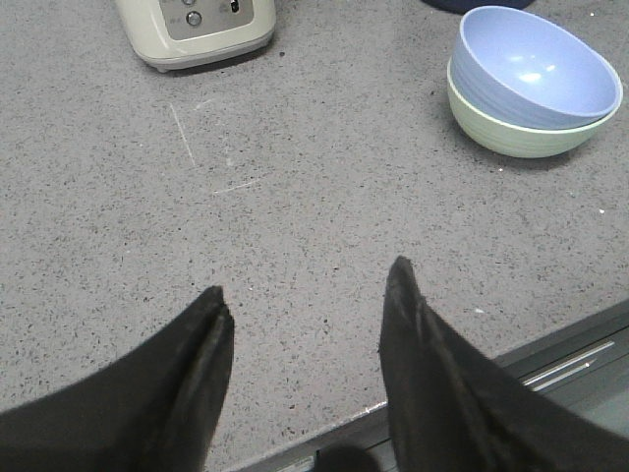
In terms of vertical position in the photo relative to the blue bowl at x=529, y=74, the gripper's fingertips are further down.
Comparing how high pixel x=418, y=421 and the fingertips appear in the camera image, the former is lower.
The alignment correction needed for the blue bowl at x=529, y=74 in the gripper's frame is 7.5 inches to the right and 1.5 inches up.
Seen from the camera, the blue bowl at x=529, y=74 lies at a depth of 16.7 inches.
